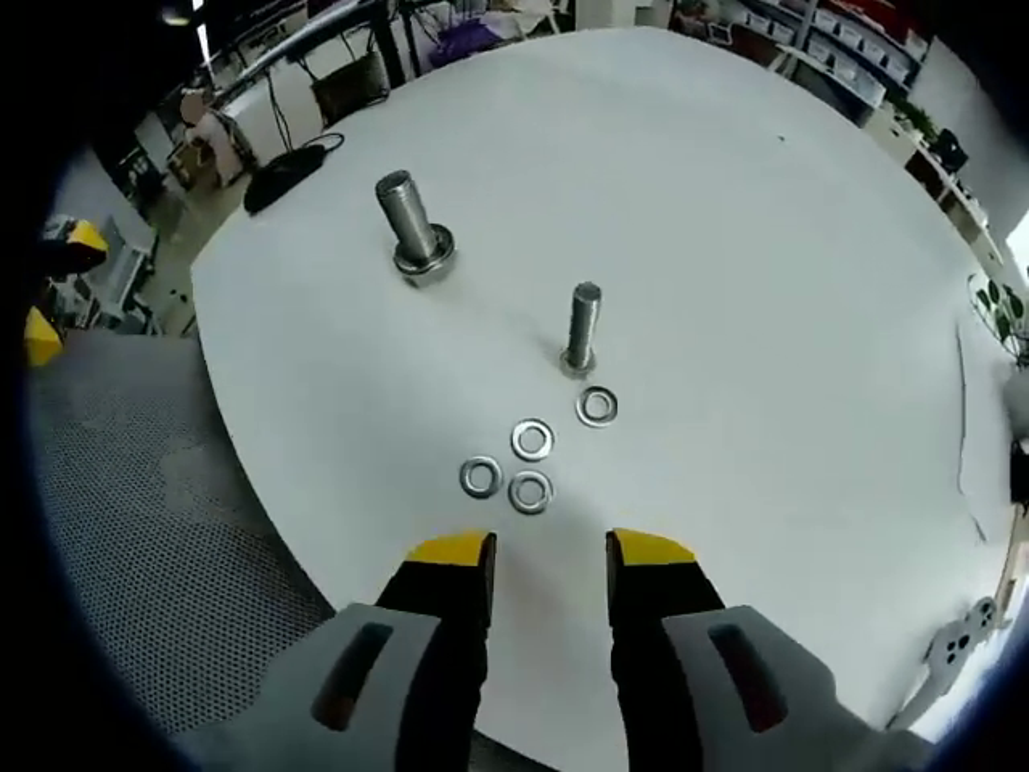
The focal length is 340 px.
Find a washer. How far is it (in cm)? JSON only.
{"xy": [531, 425], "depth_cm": 15.3}
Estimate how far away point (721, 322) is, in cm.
16.7
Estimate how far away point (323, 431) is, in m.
0.157
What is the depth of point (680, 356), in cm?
16.1
